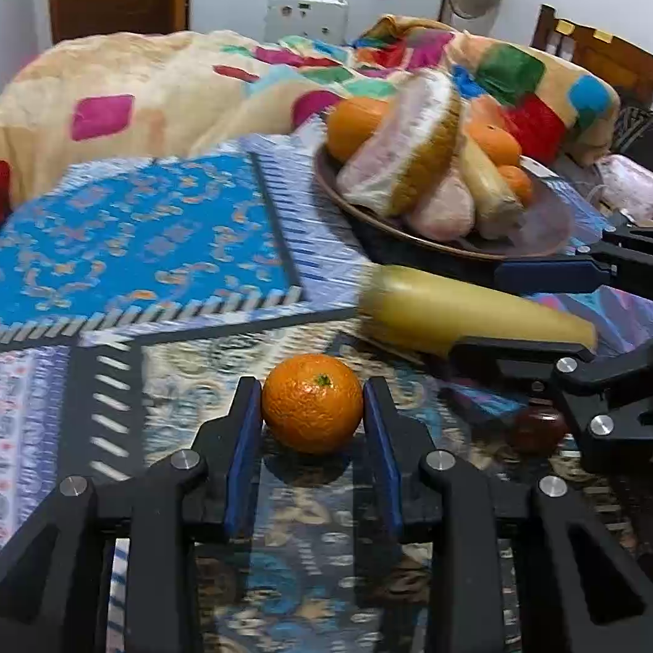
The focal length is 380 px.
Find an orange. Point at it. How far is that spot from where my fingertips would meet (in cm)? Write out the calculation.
Where the fingertips would meet: at (313, 390), depth ≈ 13.1 cm
Orange: at (312, 404), depth ≈ 10.8 cm
Ahead = object depth - fingertip depth = 10.8 - 13.1 = -2.3 cm
Right of the fingertips ≈ 0.0 cm
Down from the fingertips ≈ -0.2 cm
Distance = √(ahead² + right² + down²) = √((-2.3)² + 0.0² + (-0.2)²) = 2.3 cm
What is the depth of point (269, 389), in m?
0.11
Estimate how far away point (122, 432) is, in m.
0.12
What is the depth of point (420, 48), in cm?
80.7
